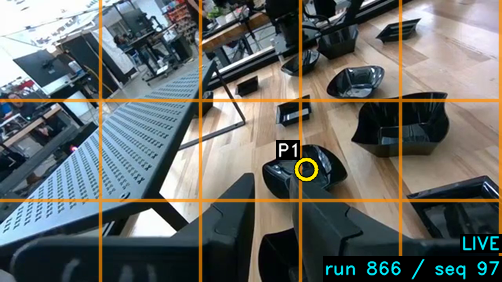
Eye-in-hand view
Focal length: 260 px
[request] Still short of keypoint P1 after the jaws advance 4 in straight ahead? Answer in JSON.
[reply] {"estimate": true}
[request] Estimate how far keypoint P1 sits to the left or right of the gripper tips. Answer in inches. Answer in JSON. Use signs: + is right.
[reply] {"right_in": 2.0}
